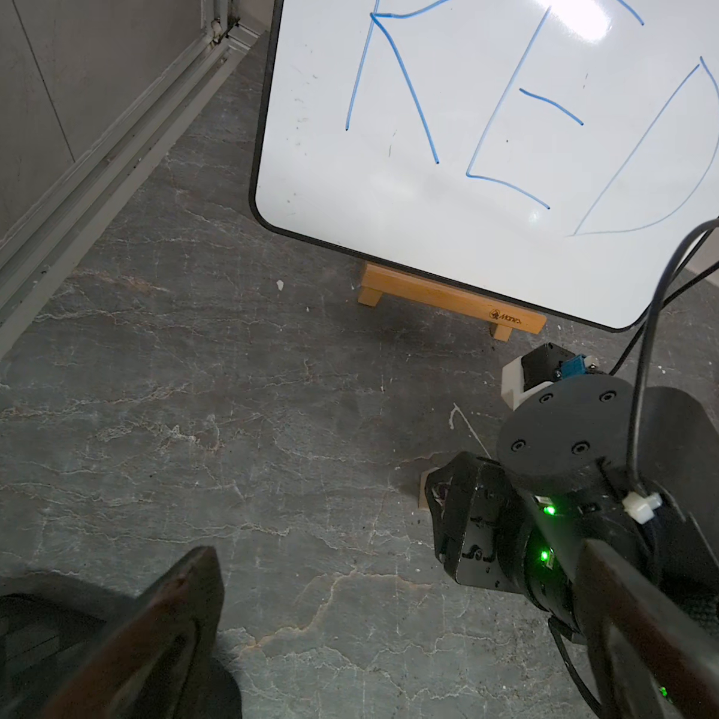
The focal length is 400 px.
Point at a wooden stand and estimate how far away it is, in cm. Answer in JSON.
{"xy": [384, 280], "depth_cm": 35.9}
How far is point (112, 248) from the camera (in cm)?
33.9
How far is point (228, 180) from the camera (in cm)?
40.4
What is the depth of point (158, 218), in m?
0.363
